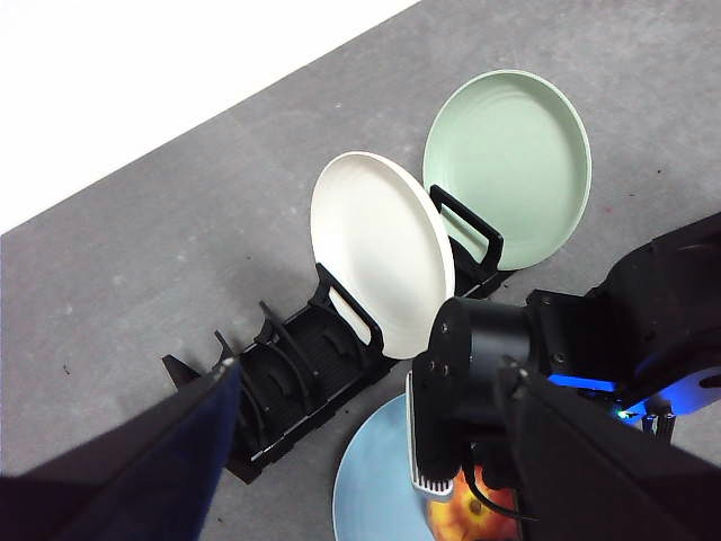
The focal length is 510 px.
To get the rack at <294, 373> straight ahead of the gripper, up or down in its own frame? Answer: down
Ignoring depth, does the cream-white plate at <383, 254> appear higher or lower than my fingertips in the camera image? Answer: higher
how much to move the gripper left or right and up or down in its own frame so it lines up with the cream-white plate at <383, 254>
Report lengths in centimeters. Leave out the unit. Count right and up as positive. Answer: 1.4, -8.7
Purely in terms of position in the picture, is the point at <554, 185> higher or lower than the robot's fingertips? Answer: higher
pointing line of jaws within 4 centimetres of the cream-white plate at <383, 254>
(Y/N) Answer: N
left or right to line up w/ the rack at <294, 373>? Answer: left
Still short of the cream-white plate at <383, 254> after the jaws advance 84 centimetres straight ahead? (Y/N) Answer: N
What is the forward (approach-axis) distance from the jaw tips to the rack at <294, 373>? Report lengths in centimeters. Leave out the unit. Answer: 33.3
